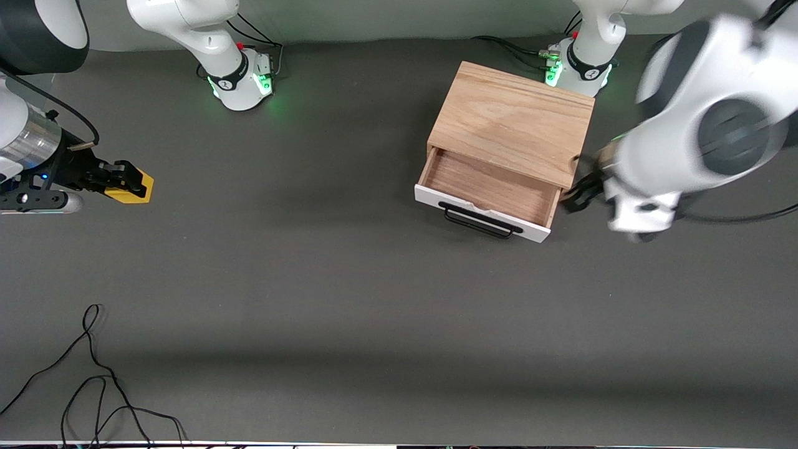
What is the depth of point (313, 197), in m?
1.154
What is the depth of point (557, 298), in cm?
102.5
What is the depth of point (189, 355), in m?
1.009
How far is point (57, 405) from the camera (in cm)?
99.1
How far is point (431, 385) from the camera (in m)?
0.970
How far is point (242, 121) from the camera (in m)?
1.259
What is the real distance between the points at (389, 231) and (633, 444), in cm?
75.1
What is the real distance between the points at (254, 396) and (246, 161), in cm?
65.0
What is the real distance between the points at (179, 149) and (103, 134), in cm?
26.6
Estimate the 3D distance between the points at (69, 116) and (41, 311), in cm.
62.3
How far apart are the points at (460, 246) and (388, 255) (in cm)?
19.5
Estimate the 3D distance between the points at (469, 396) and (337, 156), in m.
0.738
